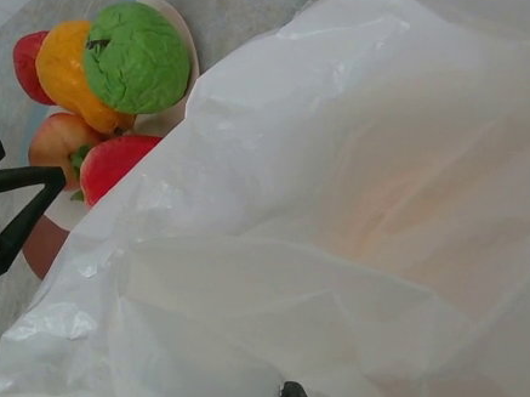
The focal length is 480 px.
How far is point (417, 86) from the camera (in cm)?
20.5
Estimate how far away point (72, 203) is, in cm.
40.4
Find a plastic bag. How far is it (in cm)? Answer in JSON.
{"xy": [392, 215], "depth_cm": 22.2}
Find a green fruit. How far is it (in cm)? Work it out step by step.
Location: (136, 61)
Endpoints: (85, 47), (190, 71)
Size in pixels = √((190 - 85)² + (71 - 47)²) = 108 px
Physical size ≈ 6.7 cm
Distance = focal length · physical size / size in pixels = 480 · 6.7 / 108 = 29.8 cm
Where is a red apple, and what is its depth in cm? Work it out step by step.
Location: (28, 45)
Endpoints: (29, 34), (35, 99)
Size in pixels = √((35 - 29)² + (99 - 34)²) = 65 px
Physical size ≈ 5.2 cm
Distance = focal length · physical size / size in pixels = 480 · 5.2 / 65 = 38.4 cm
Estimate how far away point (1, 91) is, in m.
0.549
